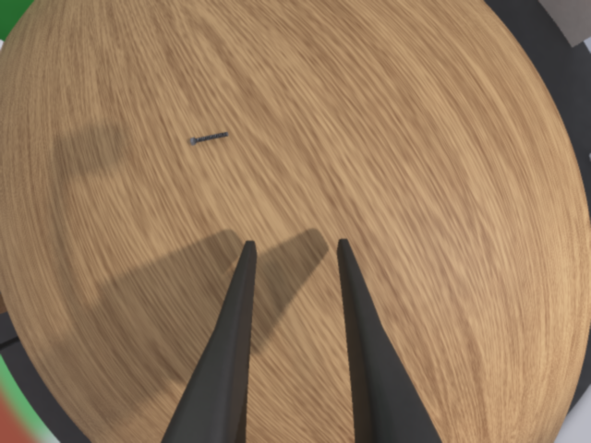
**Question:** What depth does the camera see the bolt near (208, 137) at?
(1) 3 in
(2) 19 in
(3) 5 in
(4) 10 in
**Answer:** (3)

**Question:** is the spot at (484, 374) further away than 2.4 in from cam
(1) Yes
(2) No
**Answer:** (1)

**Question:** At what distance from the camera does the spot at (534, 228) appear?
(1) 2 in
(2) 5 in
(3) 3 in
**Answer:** (2)

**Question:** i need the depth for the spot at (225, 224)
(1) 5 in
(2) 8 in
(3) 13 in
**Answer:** (1)

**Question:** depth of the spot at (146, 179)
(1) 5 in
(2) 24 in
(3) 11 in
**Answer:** (1)

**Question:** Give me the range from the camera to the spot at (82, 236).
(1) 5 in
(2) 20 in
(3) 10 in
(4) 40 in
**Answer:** (1)

